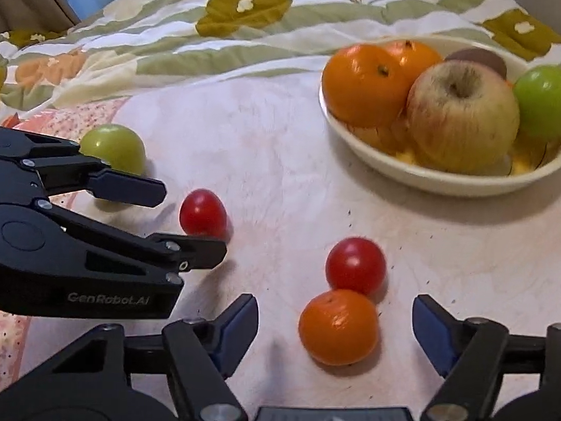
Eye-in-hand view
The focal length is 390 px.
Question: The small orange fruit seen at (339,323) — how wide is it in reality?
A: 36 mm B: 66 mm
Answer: A

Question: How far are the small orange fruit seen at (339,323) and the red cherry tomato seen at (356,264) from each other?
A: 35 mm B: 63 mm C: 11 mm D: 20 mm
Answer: A

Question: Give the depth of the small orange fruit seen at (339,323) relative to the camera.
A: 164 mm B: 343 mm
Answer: A

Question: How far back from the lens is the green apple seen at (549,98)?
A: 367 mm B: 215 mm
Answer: B

